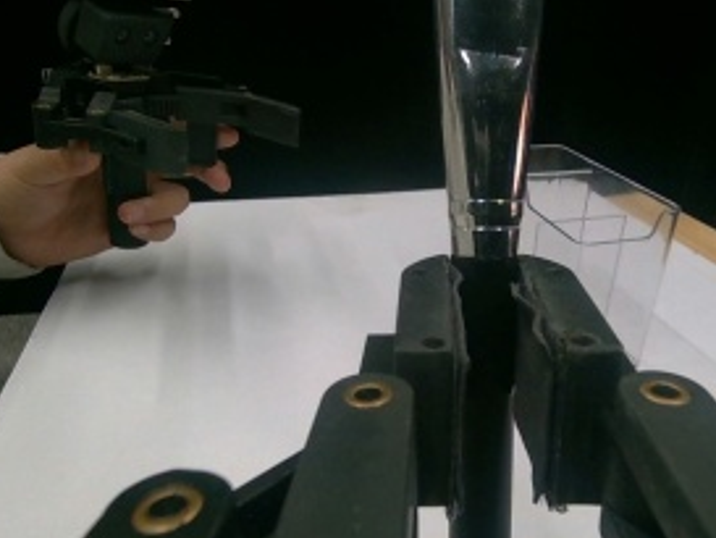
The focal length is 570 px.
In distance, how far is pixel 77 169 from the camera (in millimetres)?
328

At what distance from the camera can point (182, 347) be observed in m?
0.344

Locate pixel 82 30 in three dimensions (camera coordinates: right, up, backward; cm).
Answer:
(-15.4, 13.5, -34.4)

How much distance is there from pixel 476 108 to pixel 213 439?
0.239 metres

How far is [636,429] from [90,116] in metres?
0.296

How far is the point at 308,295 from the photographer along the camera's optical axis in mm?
397

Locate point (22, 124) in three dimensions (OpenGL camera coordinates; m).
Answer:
(-0.390, 0.170, -0.725)

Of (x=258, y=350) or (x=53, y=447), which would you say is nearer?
(x=53, y=447)

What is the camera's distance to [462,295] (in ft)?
0.280

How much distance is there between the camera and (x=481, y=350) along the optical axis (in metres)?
0.086

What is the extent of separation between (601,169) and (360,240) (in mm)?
209

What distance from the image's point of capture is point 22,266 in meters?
0.394

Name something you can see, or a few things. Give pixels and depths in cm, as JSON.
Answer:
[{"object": "brush", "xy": [483, 124], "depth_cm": 7.9}]

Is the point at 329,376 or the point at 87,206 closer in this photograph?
the point at 329,376

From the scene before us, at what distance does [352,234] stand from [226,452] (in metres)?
0.253

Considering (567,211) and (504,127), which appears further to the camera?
(567,211)

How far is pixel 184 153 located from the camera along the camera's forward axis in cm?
28.7

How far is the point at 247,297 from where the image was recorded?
39.5 centimetres
